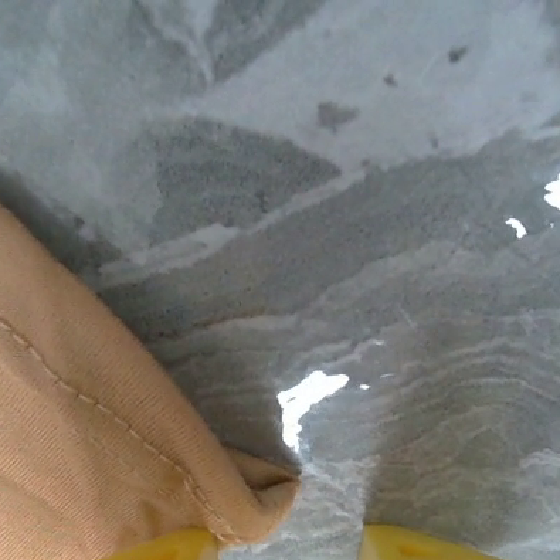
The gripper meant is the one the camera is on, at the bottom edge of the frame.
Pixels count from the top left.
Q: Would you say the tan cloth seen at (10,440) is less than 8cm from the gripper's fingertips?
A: yes
